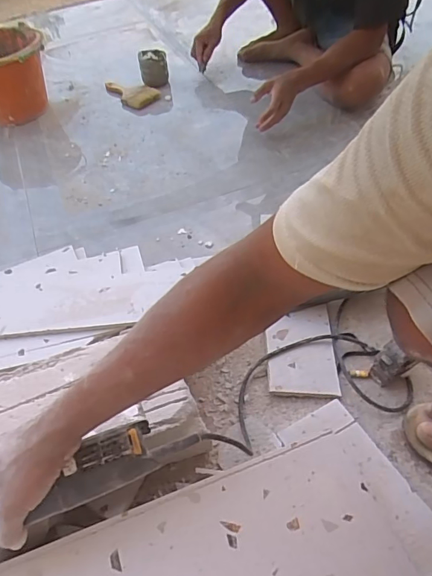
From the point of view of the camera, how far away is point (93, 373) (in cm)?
39.5

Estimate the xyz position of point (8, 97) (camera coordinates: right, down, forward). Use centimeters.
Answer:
(-57.5, -52.6, 117.2)

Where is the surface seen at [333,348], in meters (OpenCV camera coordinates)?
(0.176, 0.091, 0.675)

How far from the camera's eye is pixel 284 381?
0.640m

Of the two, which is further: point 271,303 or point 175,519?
point 175,519

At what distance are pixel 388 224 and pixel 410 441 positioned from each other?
1.384ft

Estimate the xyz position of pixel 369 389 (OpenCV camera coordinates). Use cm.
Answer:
(21.7, 14.3, 64.1)

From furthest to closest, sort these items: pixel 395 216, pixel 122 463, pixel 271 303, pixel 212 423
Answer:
pixel 212 423
pixel 122 463
pixel 271 303
pixel 395 216

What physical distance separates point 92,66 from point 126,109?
32.4cm

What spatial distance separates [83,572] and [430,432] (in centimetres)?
43.2

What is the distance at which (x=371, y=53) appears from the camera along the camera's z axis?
3.504 ft

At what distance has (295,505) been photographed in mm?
445

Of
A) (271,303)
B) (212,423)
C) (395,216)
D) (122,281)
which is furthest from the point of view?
(122,281)

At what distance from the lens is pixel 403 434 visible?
1.952 ft

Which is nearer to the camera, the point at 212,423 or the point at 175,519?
the point at 175,519

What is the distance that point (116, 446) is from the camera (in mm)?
436

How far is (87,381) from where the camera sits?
15.53 inches

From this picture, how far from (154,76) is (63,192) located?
519 millimetres

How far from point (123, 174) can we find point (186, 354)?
2.459 ft

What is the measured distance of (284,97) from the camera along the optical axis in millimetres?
1023

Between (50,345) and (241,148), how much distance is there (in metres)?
0.675

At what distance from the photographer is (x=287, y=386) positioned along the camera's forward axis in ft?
2.085

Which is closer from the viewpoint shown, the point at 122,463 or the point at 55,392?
the point at 122,463
